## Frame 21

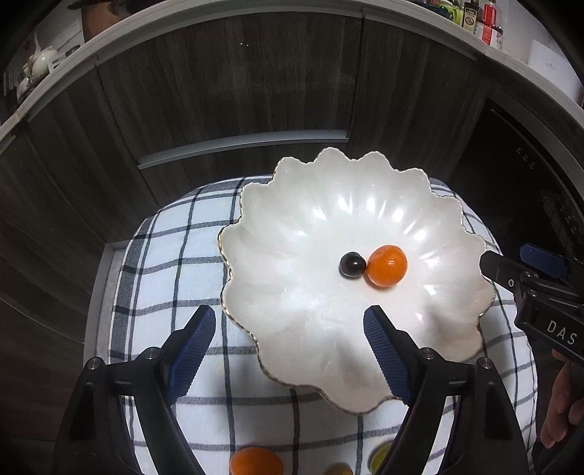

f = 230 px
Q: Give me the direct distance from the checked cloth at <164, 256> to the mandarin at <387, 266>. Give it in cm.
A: 25.9
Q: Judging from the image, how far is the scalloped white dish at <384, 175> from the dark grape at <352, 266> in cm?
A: 13.4
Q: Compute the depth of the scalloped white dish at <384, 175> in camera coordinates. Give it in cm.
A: 26.1
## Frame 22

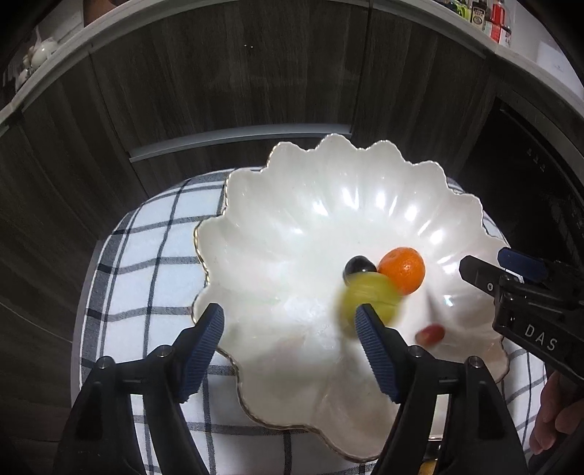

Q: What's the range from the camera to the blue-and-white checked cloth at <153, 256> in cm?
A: 21.0
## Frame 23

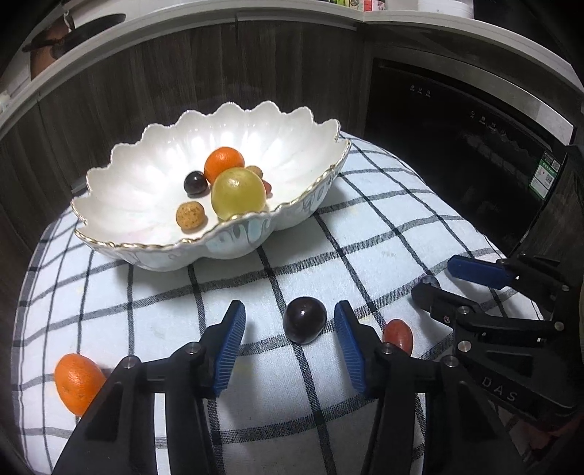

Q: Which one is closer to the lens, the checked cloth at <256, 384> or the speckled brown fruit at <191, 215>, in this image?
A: checked cloth
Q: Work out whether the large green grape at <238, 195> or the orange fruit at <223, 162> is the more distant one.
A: orange fruit
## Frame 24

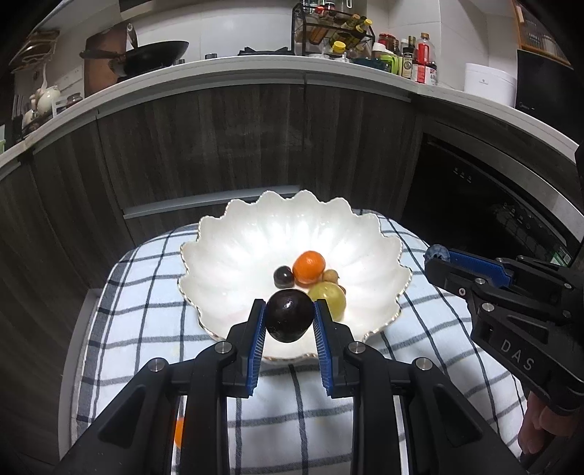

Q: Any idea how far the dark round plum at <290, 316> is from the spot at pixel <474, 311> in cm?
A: 9.4
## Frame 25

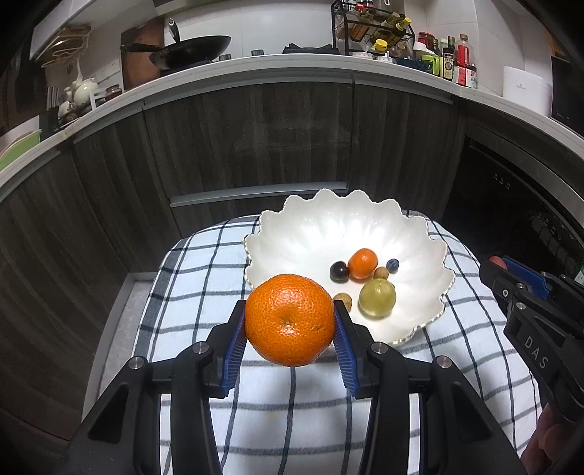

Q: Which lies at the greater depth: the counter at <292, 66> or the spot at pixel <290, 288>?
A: counter at <292, 66>
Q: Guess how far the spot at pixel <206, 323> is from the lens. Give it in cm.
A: 26.8
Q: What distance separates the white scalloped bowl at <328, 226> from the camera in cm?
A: 38.0
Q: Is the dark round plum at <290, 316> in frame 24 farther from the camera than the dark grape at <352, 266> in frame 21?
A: No
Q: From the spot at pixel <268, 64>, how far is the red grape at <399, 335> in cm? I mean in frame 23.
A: 63.9
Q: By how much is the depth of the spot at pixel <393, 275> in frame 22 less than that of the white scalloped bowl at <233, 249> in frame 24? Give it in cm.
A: 16.5
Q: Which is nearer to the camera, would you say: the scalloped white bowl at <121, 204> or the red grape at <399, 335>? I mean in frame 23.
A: red grape
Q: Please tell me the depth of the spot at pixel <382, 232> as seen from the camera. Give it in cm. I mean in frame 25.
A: 35.9
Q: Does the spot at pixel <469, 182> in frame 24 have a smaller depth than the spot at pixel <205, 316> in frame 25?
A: No
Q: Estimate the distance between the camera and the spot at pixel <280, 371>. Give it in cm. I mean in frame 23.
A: 11.9
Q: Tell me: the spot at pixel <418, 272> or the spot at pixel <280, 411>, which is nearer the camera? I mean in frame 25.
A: spot at pixel <280, 411>
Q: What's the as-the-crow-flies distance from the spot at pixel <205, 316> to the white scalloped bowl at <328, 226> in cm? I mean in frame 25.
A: 24.3
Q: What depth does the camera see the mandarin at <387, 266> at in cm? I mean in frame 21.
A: 20.3
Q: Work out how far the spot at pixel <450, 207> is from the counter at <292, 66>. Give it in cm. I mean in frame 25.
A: 69.1
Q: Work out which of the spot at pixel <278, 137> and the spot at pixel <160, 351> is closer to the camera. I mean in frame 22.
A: spot at pixel <160, 351>
